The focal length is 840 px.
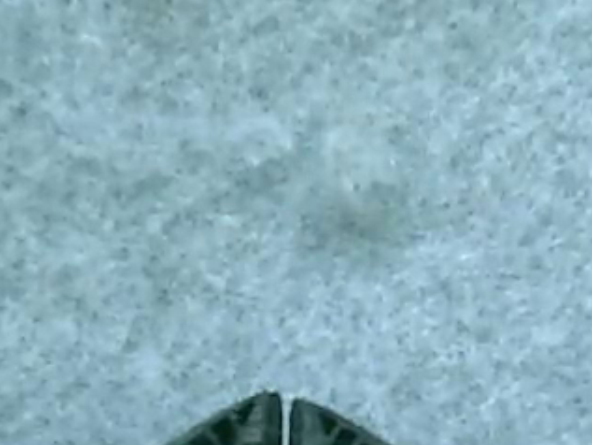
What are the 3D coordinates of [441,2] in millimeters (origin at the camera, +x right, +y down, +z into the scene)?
(27, -40, 156)

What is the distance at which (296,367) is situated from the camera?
0.467 ft

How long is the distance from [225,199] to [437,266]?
3.9cm

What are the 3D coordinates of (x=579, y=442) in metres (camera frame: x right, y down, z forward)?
(0.047, 0.036, 0.135)

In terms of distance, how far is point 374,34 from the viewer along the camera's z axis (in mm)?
156

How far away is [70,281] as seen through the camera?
0.491ft

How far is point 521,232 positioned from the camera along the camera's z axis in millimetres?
145

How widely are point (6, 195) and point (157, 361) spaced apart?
0.04 metres

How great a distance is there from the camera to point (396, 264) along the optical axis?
145 mm

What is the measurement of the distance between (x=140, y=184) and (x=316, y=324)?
0.04 meters

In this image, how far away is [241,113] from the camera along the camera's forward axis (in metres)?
0.15

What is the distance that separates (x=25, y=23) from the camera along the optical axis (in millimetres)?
162

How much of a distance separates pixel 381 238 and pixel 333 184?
0.043 feet

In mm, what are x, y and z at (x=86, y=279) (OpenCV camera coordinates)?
(-37, 10, 150)

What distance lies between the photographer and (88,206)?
0.15 m

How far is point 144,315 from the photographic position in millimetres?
147

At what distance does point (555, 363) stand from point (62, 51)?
10.5 centimetres

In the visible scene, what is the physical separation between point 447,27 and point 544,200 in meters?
0.04
